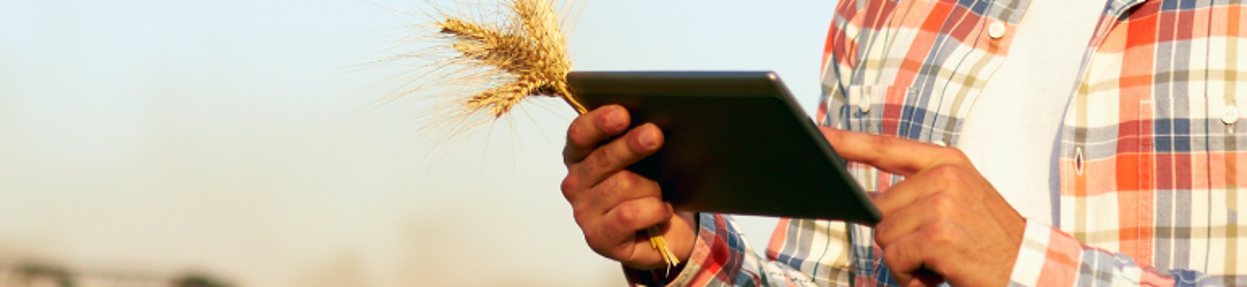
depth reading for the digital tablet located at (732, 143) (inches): 23.7
